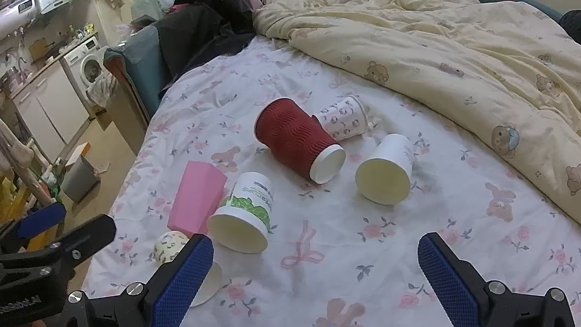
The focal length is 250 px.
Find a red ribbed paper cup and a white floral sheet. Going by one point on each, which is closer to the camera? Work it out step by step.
Red ribbed paper cup: pixel (297, 138), depth ~ 34.1 cm
White floral sheet: pixel (315, 324), depth ~ 21.6 cm
Comparison: 21.6 < 34.1
Closer to the camera: white floral sheet
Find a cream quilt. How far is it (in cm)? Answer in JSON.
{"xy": [498, 69], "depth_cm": 41.5}
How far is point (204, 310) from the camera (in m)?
0.23
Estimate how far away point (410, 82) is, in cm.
42.8
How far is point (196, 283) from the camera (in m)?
0.09
